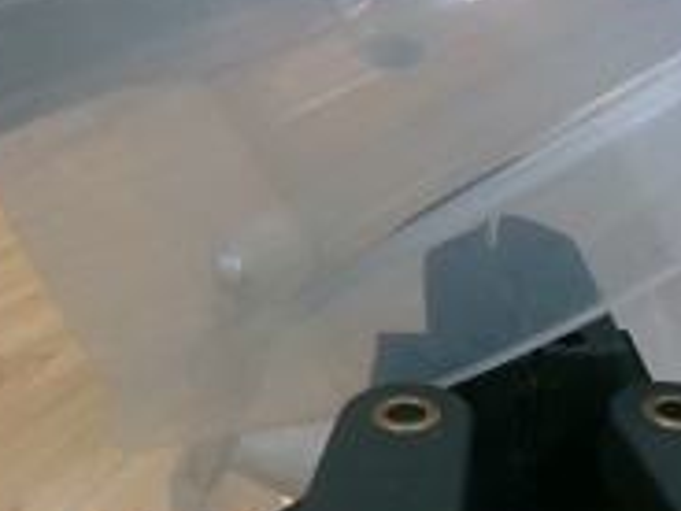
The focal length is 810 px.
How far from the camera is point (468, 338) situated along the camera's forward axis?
0.306 ft

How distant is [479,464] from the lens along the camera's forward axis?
8.9cm

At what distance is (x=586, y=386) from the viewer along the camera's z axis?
86mm

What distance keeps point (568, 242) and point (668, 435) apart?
2.9 cm

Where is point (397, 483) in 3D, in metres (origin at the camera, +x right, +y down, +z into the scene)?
(0.005, 0.020, 0.068)

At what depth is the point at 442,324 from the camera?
95 millimetres

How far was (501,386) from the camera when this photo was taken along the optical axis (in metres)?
0.089

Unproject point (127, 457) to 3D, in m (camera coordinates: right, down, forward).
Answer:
(-0.084, 0.081, 0.330)

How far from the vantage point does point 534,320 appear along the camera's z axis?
9.1 cm

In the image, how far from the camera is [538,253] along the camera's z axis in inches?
3.72

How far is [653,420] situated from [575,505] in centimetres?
1.9

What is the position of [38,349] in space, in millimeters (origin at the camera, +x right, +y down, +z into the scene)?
(-133, 43, 373)

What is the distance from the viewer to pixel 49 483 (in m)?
0.322

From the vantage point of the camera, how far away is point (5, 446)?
1.101ft
